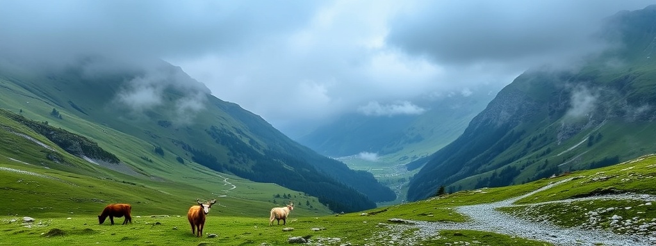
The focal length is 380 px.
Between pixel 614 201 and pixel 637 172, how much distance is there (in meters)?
27.9

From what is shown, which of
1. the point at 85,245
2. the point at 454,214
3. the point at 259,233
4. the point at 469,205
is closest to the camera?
the point at 85,245

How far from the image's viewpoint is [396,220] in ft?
151

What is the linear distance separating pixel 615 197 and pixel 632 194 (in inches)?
84.3

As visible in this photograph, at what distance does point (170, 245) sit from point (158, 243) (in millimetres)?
1898

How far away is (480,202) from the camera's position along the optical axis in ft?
260

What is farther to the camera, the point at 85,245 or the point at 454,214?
the point at 454,214

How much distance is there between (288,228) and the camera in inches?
1542

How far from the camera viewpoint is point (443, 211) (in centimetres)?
6228

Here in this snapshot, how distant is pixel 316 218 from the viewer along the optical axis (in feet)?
190

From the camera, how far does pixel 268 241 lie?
104 ft

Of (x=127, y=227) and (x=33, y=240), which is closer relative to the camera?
(x=33, y=240)

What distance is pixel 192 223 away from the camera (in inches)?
1382

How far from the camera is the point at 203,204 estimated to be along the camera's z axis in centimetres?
3353

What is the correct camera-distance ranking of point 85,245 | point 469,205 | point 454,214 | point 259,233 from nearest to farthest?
point 85,245 → point 259,233 → point 454,214 → point 469,205

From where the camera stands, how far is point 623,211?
35.8 meters

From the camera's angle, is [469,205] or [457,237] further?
[469,205]

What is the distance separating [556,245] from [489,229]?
34.3 ft

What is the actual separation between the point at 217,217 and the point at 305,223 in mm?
27646

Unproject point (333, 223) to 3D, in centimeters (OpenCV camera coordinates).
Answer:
(66, 1215, 4606)

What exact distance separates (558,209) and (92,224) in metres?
55.0

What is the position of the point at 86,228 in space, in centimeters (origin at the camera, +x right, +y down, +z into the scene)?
(-2499, 1089, 3953)

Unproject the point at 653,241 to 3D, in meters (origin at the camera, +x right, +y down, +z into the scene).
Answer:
(23.13, 8.39, 27.17)
